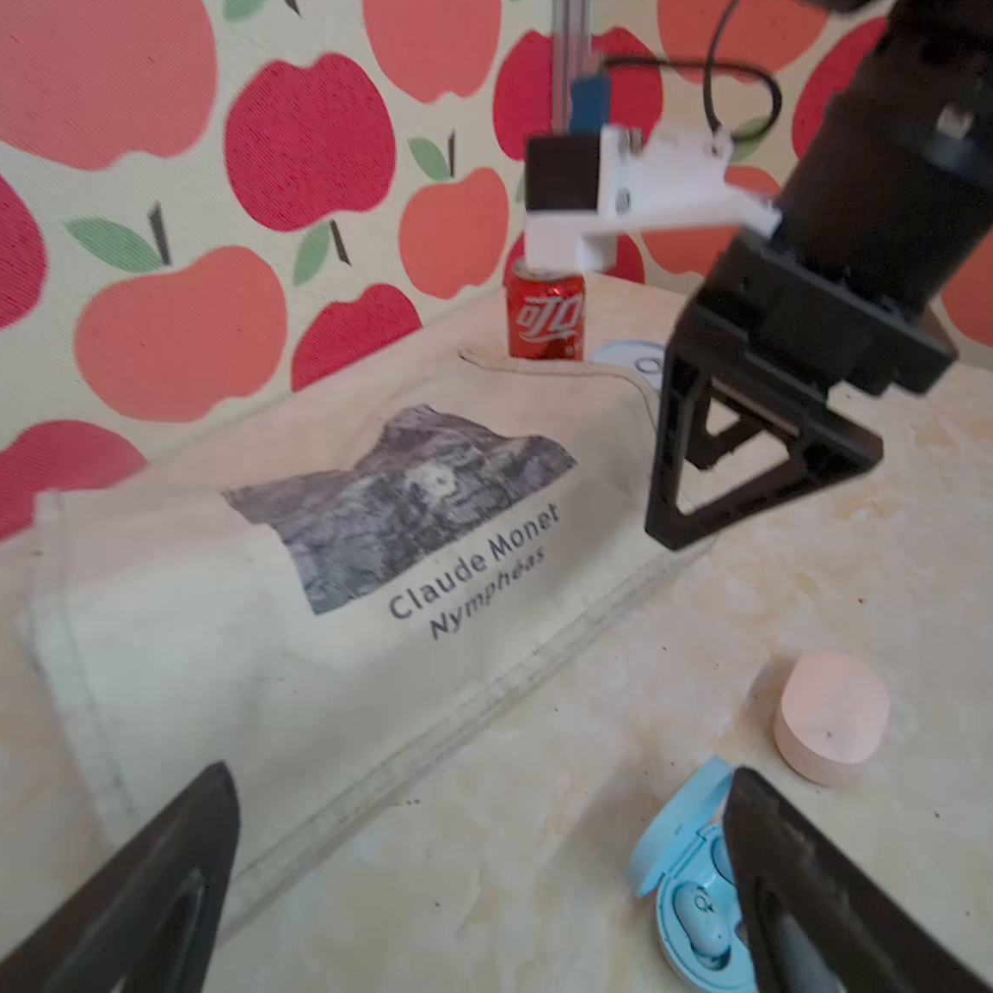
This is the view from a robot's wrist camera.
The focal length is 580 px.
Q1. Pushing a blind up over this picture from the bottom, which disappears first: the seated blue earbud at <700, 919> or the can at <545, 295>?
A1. the seated blue earbud

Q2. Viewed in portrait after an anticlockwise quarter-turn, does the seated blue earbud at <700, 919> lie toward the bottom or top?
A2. top

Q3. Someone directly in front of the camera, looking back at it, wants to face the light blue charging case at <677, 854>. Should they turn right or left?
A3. left

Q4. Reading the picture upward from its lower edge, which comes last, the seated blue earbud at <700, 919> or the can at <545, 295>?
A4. the can

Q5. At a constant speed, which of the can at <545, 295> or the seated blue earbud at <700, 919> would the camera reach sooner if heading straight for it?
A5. the seated blue earbud

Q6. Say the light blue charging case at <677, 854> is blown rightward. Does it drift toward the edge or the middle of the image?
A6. the edge

